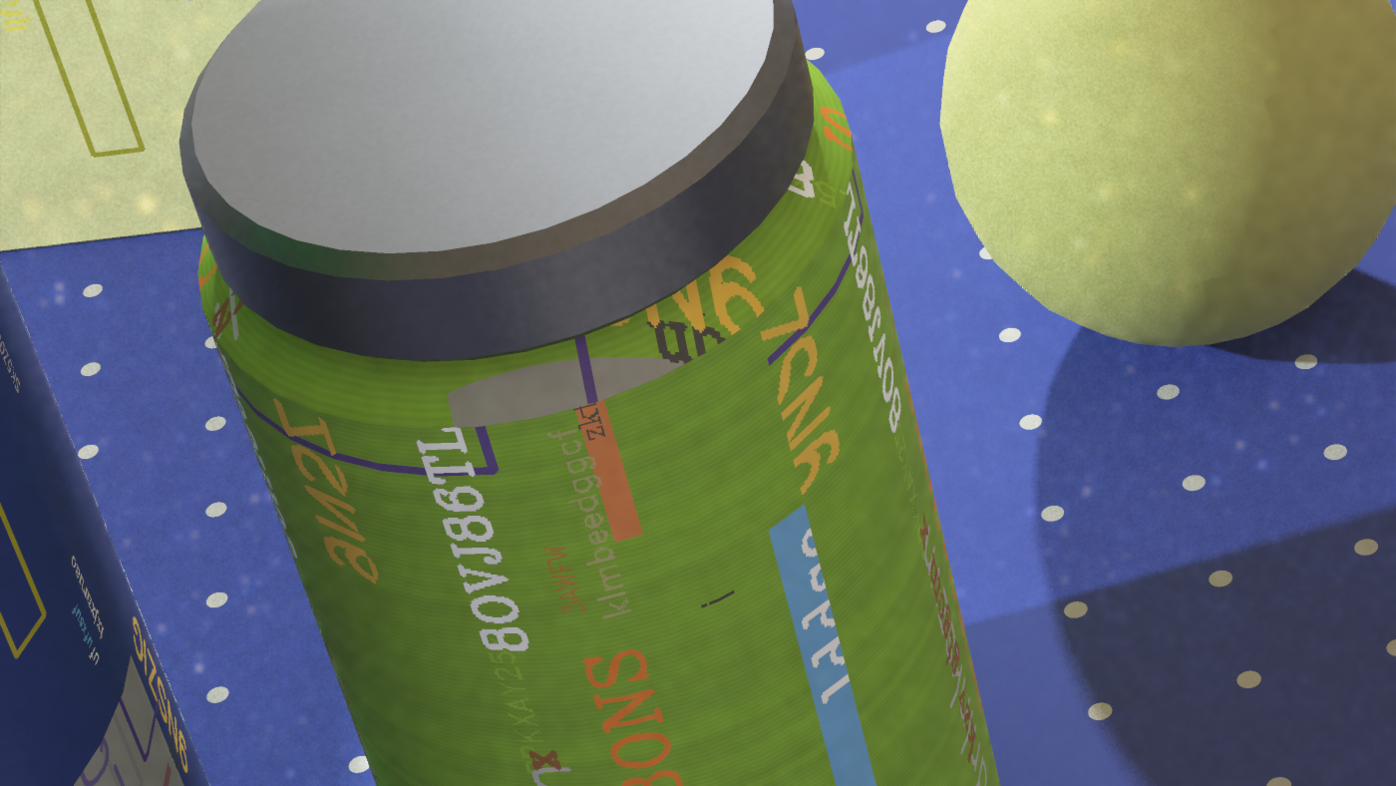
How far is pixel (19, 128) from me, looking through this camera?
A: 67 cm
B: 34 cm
A

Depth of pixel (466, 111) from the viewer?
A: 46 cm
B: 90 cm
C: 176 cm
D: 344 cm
A

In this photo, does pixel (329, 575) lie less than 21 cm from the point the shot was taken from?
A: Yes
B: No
B

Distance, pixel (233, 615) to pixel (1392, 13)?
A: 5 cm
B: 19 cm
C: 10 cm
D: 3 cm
B

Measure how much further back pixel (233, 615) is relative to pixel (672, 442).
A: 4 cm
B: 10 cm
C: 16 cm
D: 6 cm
C

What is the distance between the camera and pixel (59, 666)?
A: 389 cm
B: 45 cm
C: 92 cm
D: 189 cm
B

